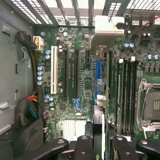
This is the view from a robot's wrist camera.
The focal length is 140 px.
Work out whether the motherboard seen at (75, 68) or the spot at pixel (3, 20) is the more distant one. That would be the motherboard seen at (75, 68).
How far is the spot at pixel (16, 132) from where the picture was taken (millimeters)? That's 182 millimeters.
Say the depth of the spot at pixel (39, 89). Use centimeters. I'd estimate 26.4 centimeters.
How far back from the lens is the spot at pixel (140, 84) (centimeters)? Roughly 25.9 centimeters.
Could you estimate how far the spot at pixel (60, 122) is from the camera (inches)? Looks like 10.7 inches.
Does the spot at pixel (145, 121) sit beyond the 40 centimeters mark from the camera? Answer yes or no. no
